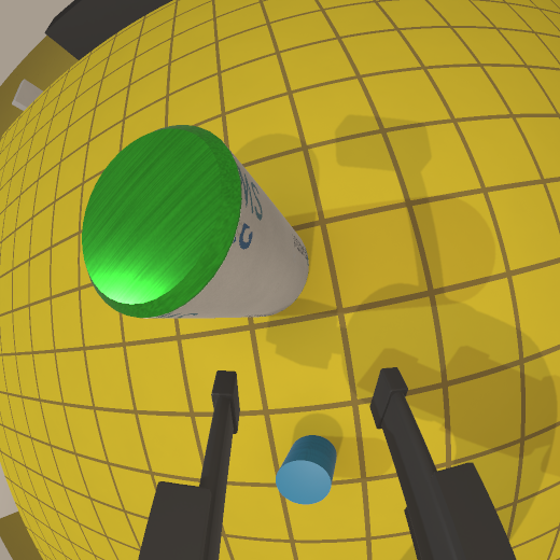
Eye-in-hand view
What is the separation between the fingertips and pixel (276, 250), in cm? Roughly is fine. Tell me briefly. Answer: roughly 7 cm
The cylinder at (307, 471) vs the can at (189, 233), closer to tool tip? Tell me briefly. Answer: The nearer one: the cylinder.
Starting from the current fingertip position, how should the arm move in the gripper frame to reach pixel (385, 165), in cm? Roughly is fine. Reply in plain English. Answer: Estimate: 6 cm to the right, 10 cm up and 10 cm forward.
Quick one: lateral offset from the jaws to pixel (362, 112), in cm? Roughly is fine. Tell me briefly. Answer: Estimate: 5 cm to the right.
up or down in the picture so the gripper points at pixel (362, 112)
Tell me briefly. Answer: Up, in the camera frame.
